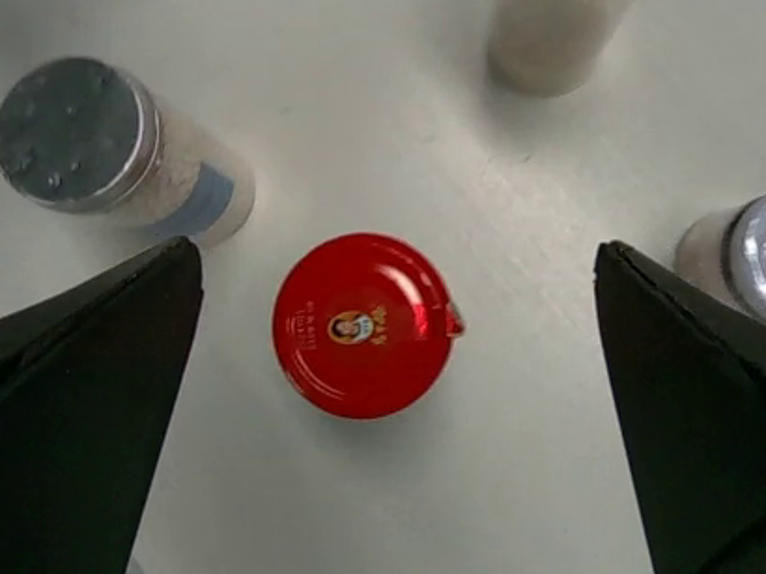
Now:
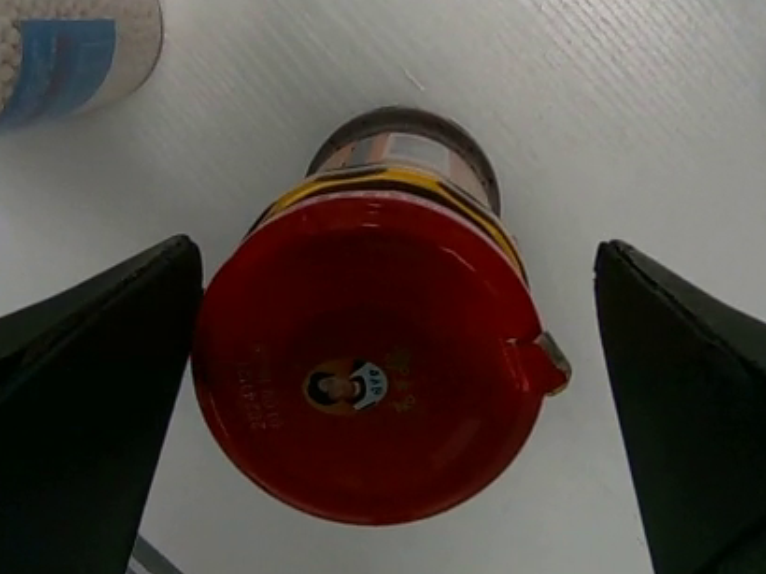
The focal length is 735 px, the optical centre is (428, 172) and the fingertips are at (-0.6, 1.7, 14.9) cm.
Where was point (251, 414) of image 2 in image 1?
[300, 341]
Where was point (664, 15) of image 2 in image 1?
[564, 218]
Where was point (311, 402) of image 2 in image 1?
[331, 336]
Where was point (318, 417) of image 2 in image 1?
[334, 345]
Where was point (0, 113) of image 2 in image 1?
[179, 207]
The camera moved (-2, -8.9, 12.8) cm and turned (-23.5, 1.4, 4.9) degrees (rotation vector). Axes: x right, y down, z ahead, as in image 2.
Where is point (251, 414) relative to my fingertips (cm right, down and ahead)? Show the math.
Same point in image 1: (300, 341)
Lens distortion: small
Corrected for the turn = (300, 341) rotated by (23.5, -1.4, -4.9) degrees = (285, 47)
Shift in y = 47 − 414 = -367 px
Pixels from centre = 47 − 172 = -125 px
Depth = (focal length × move down − pixels from centre × move ahead) ÷ shift = (735 × (-8.9) − (-125) × 12.8) ÷ (-367) = (-6541.5 − (-1600)) ÷ (-367) = -4941.5 ÷ (-367) = 13.5 cm
Right of the camera = (x − centre x) × depth ÷ focal length = (251 − 428) × 13.5 ÷ 735 = -3.3 cm
Down from the camera = (y − centre y) × depth ÷ focal length = (414 − 172) × 13.5 ÷ 735 = 4.4 cm
Offset = (right, down, depth) − fingertips = (-3.3, 4.4, 13.5) − (-0.6, 1.7, 14.9) = (-2.7, 2.7, -1.4) cm
Between the fingers? maybe
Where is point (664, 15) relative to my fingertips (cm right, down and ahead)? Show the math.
Same point in image 1: (564, 218)
Lens distortion: small
Corrected for the turn = (564, 218) rotated by (23.5, -1.4, -4.9) degrees = (544, -106)
Shift in y = -106 − 15 = -121 px
Pixels from centre = -106 − 172 = -278 px
Depth = (focal length × move down − pixels from centre × move ahead) ÷ shift = (735 × (-8.9) − (-278) × 12.8) ÷ (-121) = (-6541.5 − (-3558.4)) ÷ (-121) = -2983.1 ÷ (-121) = 24.7 cm
Right of the camera = (x − centre x) × depth ÷ focal length = (664 − 428) × 24.7 ÷ 735 = 7.9 cm
Down from the camera = (y − centre y) × depth ÷ focal length = (15 − 172) × 24.7 ÷ 735 = -5.3 cm
Offset = (right, down, depth) − fingertips = (7.9, -5.3, 24.7) − (-0.6, 1.7, 14.9) = (8.5, -7.0, 9.8) cm
Between the fingers? no
